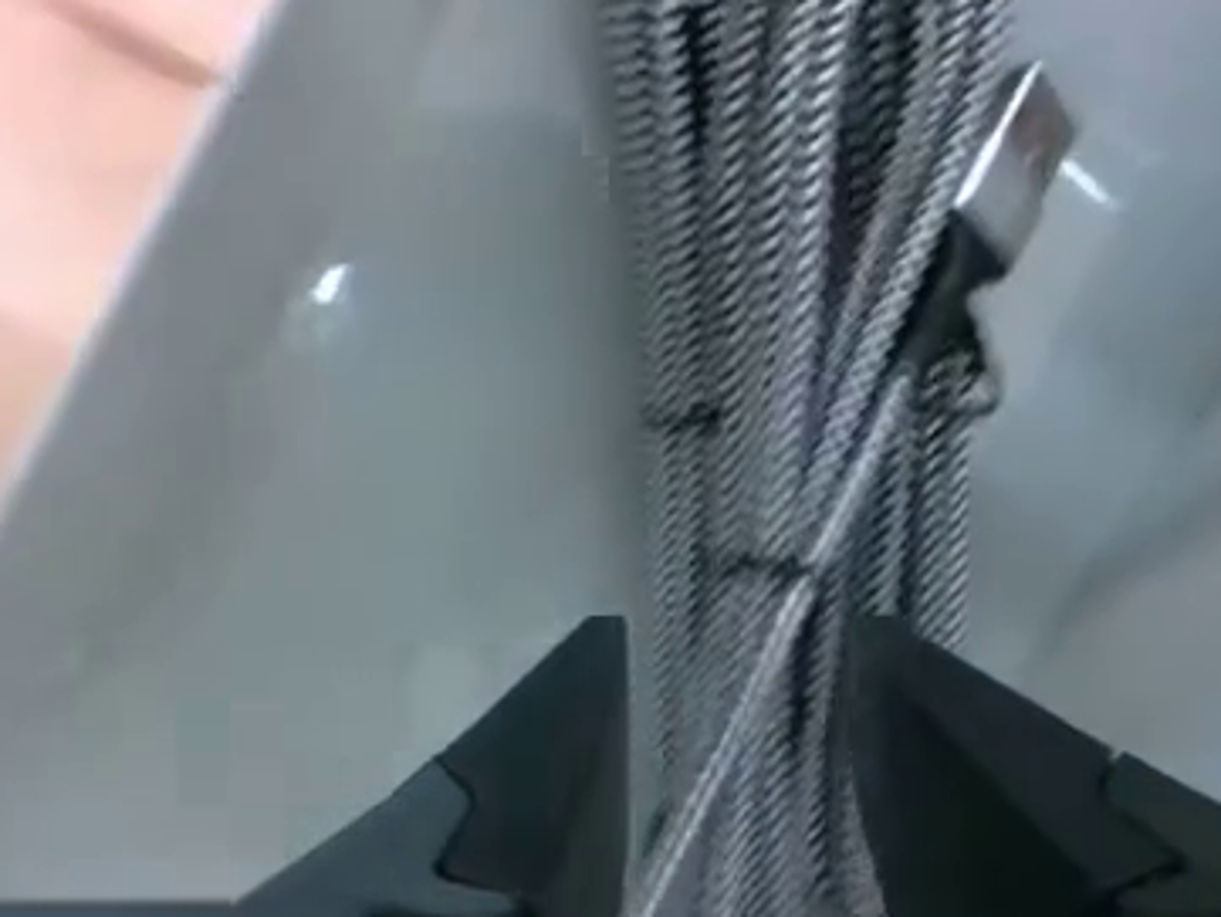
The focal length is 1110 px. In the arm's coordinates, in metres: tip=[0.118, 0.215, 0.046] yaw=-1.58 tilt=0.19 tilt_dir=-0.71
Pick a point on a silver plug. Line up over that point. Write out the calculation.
Silver plug: at (1019, 147)
Going straight down, the gripper lands at: (710, 591)
Gap right in the image ~ 0.039 m
Gap up in the image ~ 0.053 m
Image right, in the arm's axes = (cos(yaw), sin(yaw)) = (cos(-1.58), sin(-1.58)) = (-0.009, -1.000)
Image up, in the arm's axes = (-sin(yaw), cos(yaw)) = (1.000, -0.009)
Move = gap right * image right + gap up * image up = 0.039 * (-0.009, -1.000) + 0.053 * (1.000, -0.009) = (0.053, -0.039) m
New position = tip + move = (0.118, 0.215) + (0.053, -0.039) = (0.171, 0.176) m
Length of the move = sqrt(0.053**2 + (-0.039)**2) = 0.066 m
Lined up already (within 0.02 m)? 0.066 >= 0.02, so no
